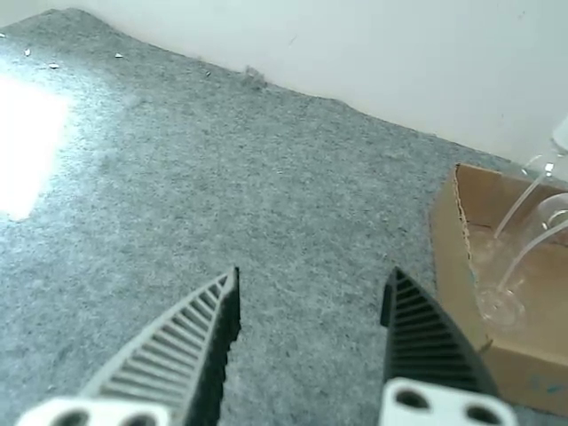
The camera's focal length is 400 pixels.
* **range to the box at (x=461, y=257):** 0.26 m.
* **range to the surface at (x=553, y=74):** 0.37 m.
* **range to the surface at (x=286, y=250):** 0.29 m.
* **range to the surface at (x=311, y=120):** 0.42 m.
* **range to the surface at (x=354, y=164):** 0.38 m.
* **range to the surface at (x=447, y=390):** 0.08 m.
